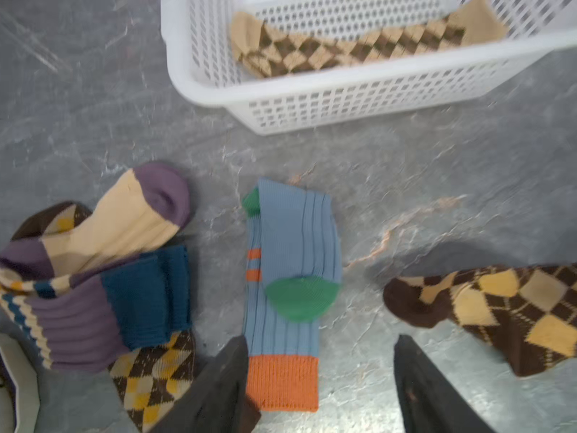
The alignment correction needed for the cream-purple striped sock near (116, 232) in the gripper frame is 191 mm to the left and 32 mm down.
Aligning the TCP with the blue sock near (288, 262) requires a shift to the left.
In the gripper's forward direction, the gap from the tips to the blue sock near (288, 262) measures 125 mm.
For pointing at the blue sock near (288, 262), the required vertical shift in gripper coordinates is down.
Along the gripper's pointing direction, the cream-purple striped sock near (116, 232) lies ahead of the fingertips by 138 mm.
